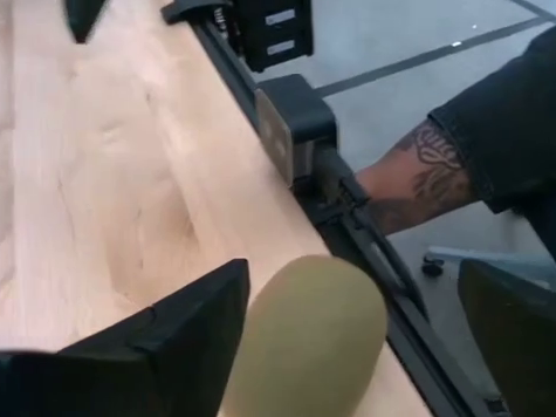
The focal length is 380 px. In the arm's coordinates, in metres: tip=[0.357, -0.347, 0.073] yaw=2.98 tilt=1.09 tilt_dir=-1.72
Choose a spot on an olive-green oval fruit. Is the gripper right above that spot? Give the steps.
Olive-green oval fruit: at (315, 328)
Spot straight below the gripper: (355, 324)
Gap right in the image ≈ -0.013 m
Gap up in the image ≈ -0.002 m
Image right, in the arm's axes = (cos(yaw), sin(yaw)) = (cos(2.98), sin(2.98)) = (-0.987, 0.161)
Image up, in the arm's axes = (-sin(yaw), cos(yaw)) = (-0.161, -0.987)
Move = gap right * image right + gap up * image up = -0.013 * (-0.987, 0.161) + (-0.002) * (-0.161, -0.987) = (0.013, 0.000) m
Target = tip + move = (0.357, -0.347) + (0.013, 0.000) = (0.370, -0.347) m
Length of the move = sqrt(0.013^2 + 0.000^2) = 0.013 m
Lined up (within 0.02 m)? 0.013 < 0.02, so yes
